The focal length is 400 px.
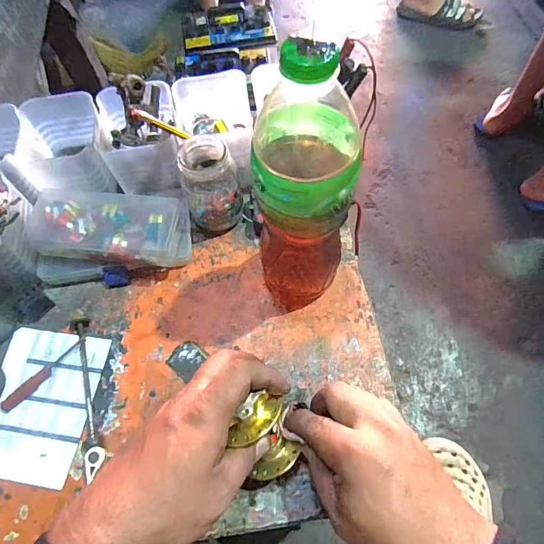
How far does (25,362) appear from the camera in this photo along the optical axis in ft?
1.387

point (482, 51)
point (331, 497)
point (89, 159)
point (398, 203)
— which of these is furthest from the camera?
point (482, 51)

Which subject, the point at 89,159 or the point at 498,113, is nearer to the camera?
the point at 89,159

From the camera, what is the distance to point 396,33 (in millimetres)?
1376

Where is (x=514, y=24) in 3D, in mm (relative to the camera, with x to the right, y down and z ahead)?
(824, -843, 1381)

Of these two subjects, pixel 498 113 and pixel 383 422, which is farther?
pixel 498 113

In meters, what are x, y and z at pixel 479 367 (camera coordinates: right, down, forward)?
(0.440, 0.202, 0.873)

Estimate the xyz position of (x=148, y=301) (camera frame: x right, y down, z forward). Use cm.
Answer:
(-13.8, 3.3, 44.5)

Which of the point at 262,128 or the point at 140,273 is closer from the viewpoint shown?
the point at 262,128

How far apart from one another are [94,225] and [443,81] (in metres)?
1.270

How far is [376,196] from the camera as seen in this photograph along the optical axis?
108.0cm

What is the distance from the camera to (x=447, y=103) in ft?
4.069

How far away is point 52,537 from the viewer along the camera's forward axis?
0.252 m

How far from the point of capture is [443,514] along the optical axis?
26.6 centimetres

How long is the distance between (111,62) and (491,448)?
1.318 metres

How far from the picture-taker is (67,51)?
0.923 metres

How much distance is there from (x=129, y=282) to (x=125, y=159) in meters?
0.139

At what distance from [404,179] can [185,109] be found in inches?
30.96

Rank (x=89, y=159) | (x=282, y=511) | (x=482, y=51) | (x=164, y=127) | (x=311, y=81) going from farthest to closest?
(x=482, y=51), (x=89, y=159), (x=164, y=127), (x=282, y=511), (x=311, y=81)

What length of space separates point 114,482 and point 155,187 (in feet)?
1.098

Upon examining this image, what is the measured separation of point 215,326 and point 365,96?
1118 mm

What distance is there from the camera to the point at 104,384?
405 millimetres

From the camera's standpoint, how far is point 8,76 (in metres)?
0.598
